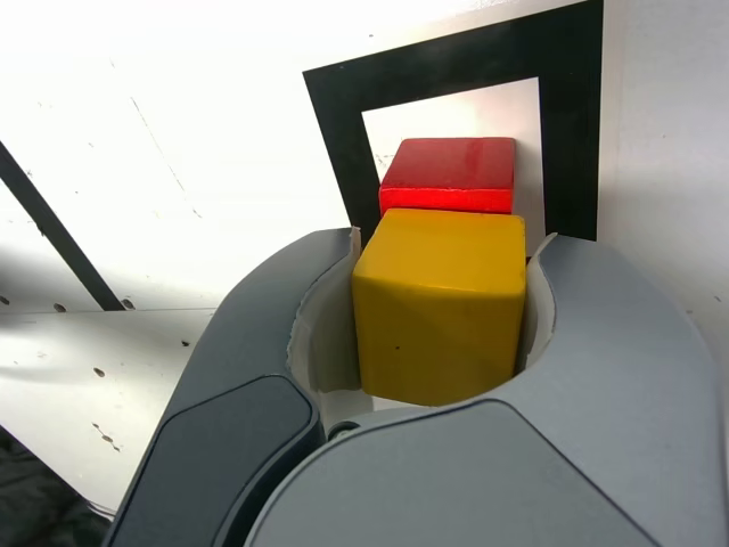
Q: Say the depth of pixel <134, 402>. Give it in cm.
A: 35.8 cm
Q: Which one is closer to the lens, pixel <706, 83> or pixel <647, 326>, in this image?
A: pixel <647, 326>
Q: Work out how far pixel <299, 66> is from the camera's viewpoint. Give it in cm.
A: 16.1 cm
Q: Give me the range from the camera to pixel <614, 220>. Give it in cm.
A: 16.5 cm
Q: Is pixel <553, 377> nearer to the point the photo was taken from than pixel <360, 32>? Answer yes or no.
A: yes
